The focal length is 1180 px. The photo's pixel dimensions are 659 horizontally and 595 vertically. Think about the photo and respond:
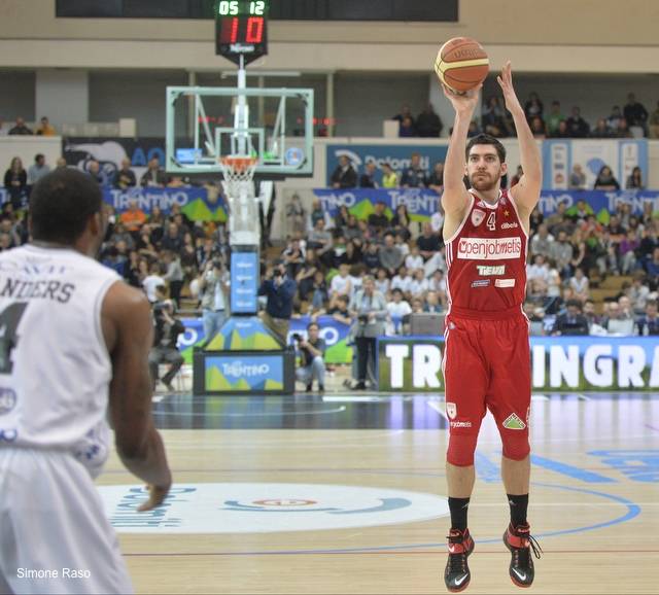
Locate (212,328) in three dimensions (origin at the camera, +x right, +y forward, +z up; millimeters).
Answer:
(-1830, 18516, -492)

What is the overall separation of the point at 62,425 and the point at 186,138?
2022 cm

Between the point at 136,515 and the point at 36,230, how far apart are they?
4.80 metres

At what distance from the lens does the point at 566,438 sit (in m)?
12.0

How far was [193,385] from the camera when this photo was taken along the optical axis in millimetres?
16828

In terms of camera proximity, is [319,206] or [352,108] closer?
[319,206]

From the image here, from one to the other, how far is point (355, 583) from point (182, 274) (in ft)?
55.3

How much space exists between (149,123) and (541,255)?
1382 centimetres

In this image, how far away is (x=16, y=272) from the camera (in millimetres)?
3096

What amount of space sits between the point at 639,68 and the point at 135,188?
536 inches

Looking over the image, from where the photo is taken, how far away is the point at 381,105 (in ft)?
105

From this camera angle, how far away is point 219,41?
1720cm

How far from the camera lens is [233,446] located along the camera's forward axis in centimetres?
1127

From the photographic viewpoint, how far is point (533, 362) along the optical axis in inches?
680

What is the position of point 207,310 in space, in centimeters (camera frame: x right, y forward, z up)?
(-192, 1858, -20)

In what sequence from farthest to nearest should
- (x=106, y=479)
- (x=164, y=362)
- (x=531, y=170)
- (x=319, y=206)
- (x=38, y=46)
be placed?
(x=38, y=46) → (x=319, y=206) → (x=164, y=362) → (x=106, y=479) → (x=531, y=170)

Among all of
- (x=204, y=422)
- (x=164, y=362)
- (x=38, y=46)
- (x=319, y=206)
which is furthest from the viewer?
(x=38, y=46)

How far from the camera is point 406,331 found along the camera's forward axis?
1845 cm

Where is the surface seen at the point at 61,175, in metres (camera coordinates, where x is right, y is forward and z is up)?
(-0.71, 3.15, 0.33)

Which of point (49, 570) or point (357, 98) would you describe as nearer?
point (49, 570)

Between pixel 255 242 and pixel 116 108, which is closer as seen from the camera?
pixel 255 242

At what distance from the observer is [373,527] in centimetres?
728

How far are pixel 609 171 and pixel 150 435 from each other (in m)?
24.9
